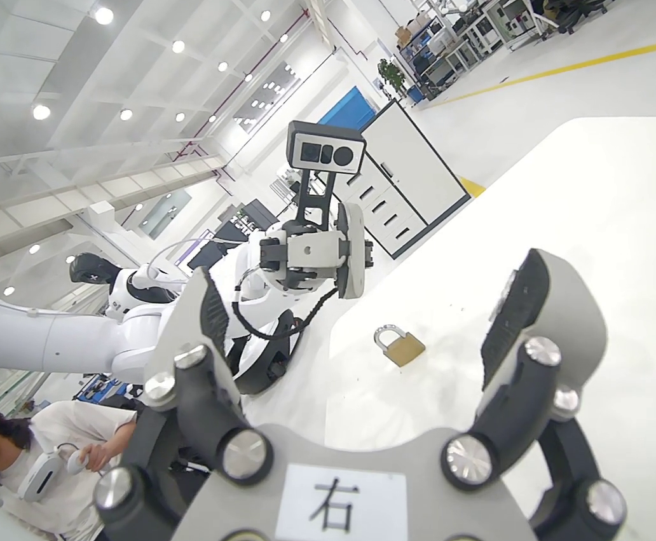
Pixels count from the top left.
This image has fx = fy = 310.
Of the brass padlock at pixel [402, 345] and the point at [648, 322], the one nearer the lens is the point at [648, 322].
In this photo, of the point at [430, 205] and the point at [241, 36], the one closer to the camera is the point at [430, 205].
Measured from the camera, the point at [115, 69] is 3.56 metres away.
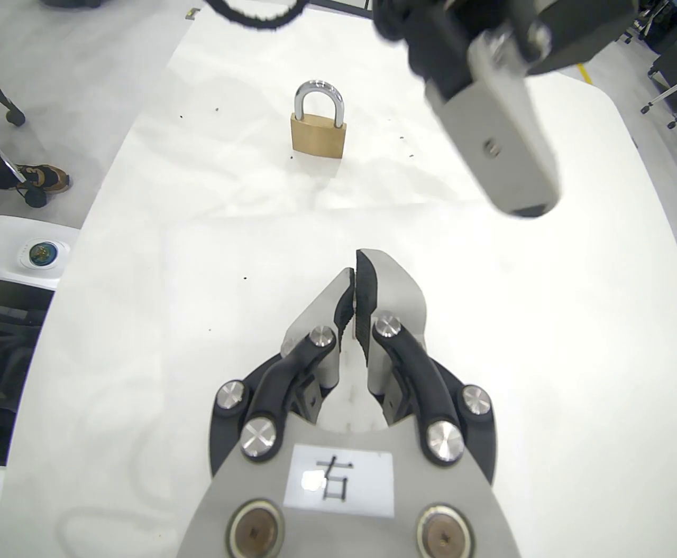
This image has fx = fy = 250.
Of the brass padlock at pixel [318, 134] and the point at [129, 234], the one nearer the lens is the point at [129, 234].
In this photo, of the point at [162, 285] and the point at [427, 474], the one closer to the camera is the point at [427, 474].
Measured from the camera, the white table at pixel [159, 275] is 0.17 metres away.
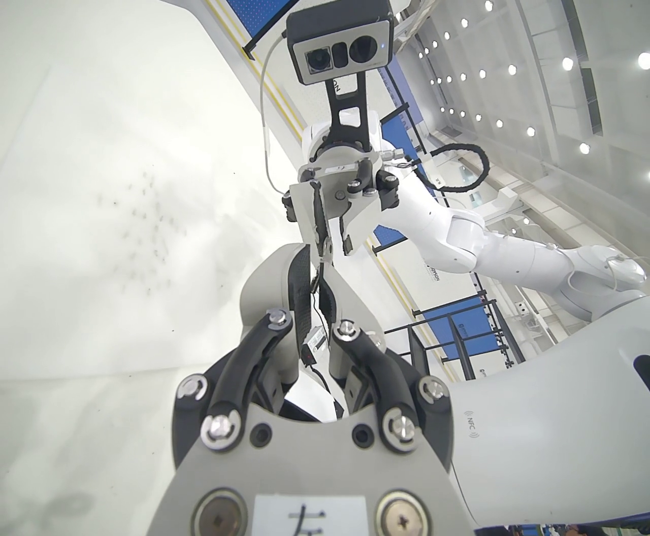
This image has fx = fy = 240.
Of the point at [333, 20] and the point at [545, 152], the one nearer the lens is the point at [333, 20].
In this photo, of the point at [397, 296] and the point at [280, 108], the one closer to the camera is the point at [280, 108].
Measured from the camera, the point at [281, 331] is 0.09 metres away.
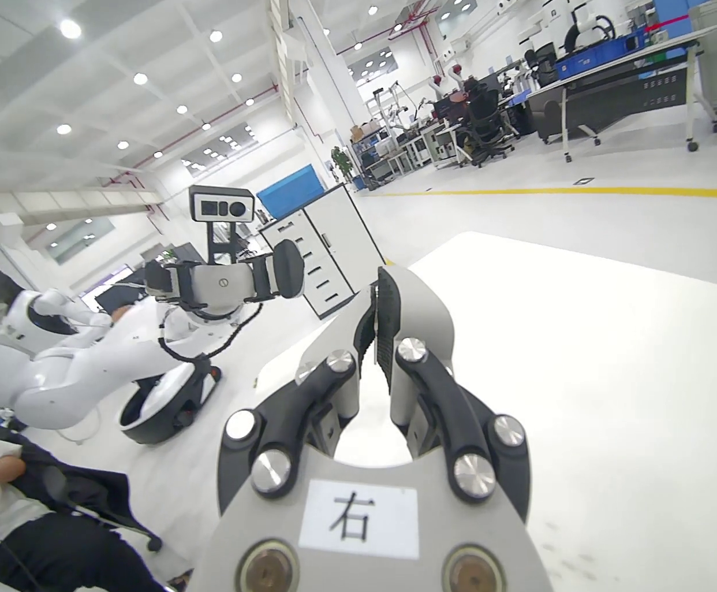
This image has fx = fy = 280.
Of the point at [470, 99] and the white drawer cabinet at pixel [329, 248], the one nearer the lens is the white drawer cabinet at pixel [329, 248].
In this photo, of the point at [315, 293] and the point at [391, 12], the one closer to the camera is the point at [315, 293].
Measured from the camera, the point at [277, 370] is 0.61 metres away.
